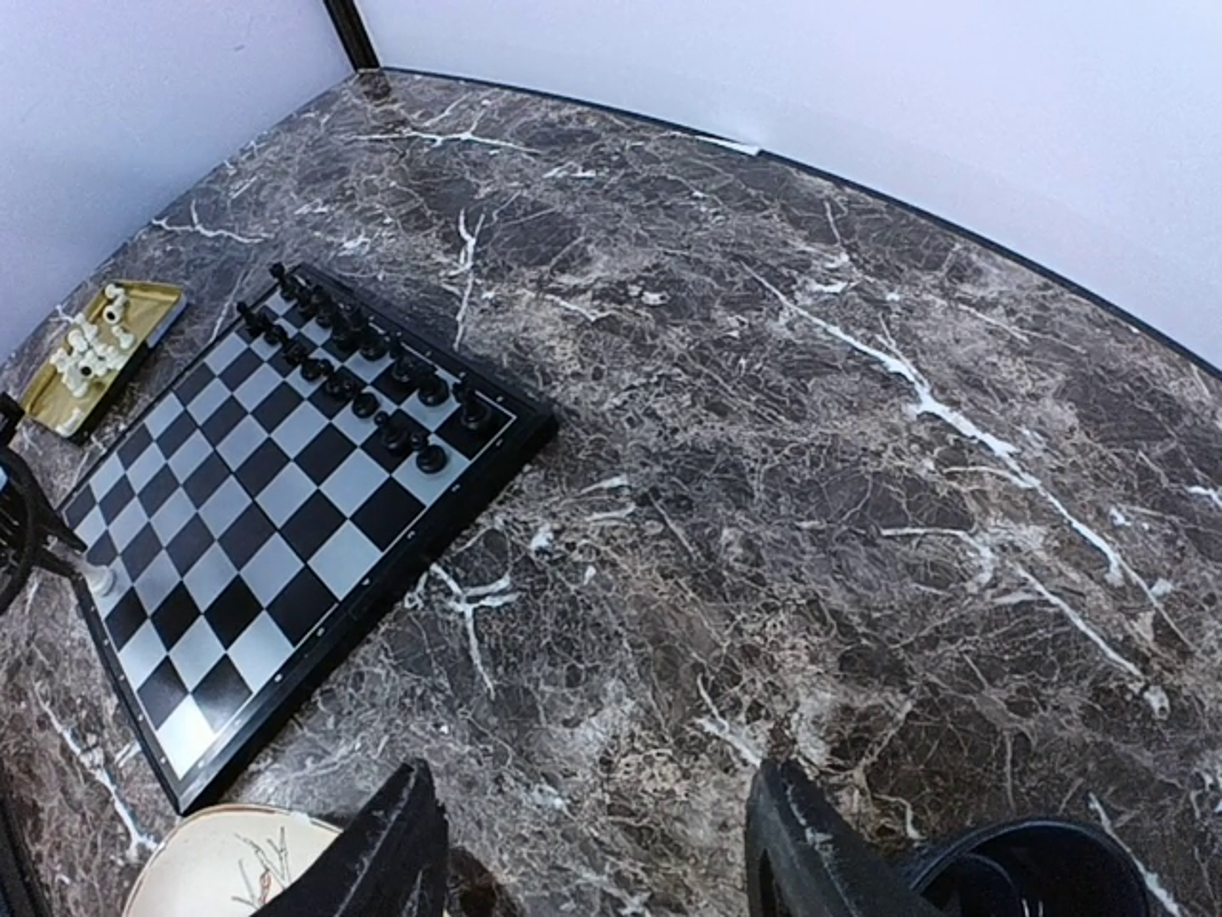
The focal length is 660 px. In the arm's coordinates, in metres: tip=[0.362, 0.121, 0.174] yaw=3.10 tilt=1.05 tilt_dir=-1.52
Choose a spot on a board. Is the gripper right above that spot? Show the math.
Board: at (260, 514)
Where the gripper would land: (668, 828)
Offset right in the image ≈ -0.214 m
Offset up in the image ≈ 0.152 m
Image right, in the arm's axes = (cos(yaw), sin(yaw)) = (cos(3.10), sin(3.10)) = (-0.999, 0.042)
Image up, in the arm's axes = (-sin(yaw), cos(yaw)) = (-0.042, -0.999)
Move = offset right · image right + offset up · image up = -0.214 · (-0.999, 0.042) + 0.152 · (-0.042, -0.999) = (0.207, -0.161) m
Target = tip + move = (0.362, 0.121) + (0.207, -0.161) = (0.569, -0.040) m
Length of the move = √(0.207² + (-0.161)²) = 0.262 m
Lined up (within 0.02 m)? 0.262 ≥ 0.02, so no
